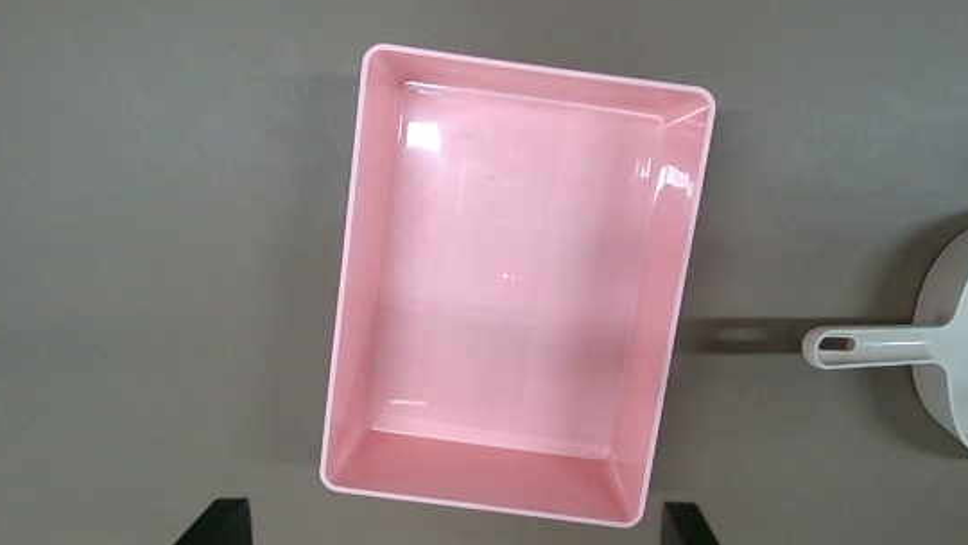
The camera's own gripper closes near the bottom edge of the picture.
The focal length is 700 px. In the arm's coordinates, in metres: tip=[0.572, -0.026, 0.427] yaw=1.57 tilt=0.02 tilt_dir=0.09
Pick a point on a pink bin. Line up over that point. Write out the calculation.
Pink bin: at (506, 291)
Spot straight below the gripper: (487, 299)
Offset right in the picture: about 0.016 m
Offset up in the picture: about 0.006 m
Picture right, in the arm's axes = (cos(yaw), sin(yaw)) = (cos(1.57), sin(1.57)) = (0.001, 1.000)
Picture up, in the arm's axes = (-sin(yaw), cos(yaw)) = (-1.000, 0.001)
Move = offset right * picture right + offset up * picture up = 0.016 * (0.001, 1.000) + 0.006 * (-1.000, 0.001) = (-0.006, 0.016) m
Goal = tip + move = (0.572, -0.026) + (-0.006, 0.016) = (0.566, -0.010) m
Length of the move = sqrt((-0.006)^2 + 0.016^2) = 0.017 m
Lined up before the move (within 0.02 m)? 0.017 < 0.02, so yes
